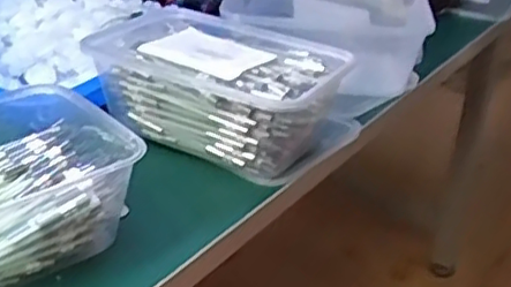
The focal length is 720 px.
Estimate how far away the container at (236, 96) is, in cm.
52.5
